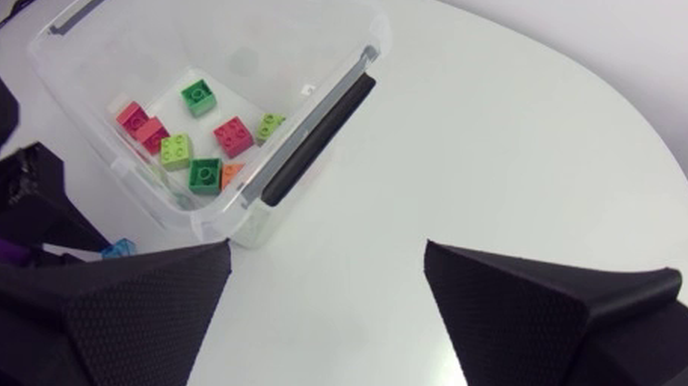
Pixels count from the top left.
Input: How far back from the lens is the spot at pixel [92, 39], in metres?
Output: 0.253
Input: Give me the range from the camera to the spot at pixel [453, 311]. In metres, please.
Output: 0.091
Input: Find the depth of the spot at pixel [171, 53]. In metres, please.
Output: 0.355
Input: Distance from camera to the spot at pixel [272, 15]: does it exceed 0.5 m? Answer yes or no.
Output: No.
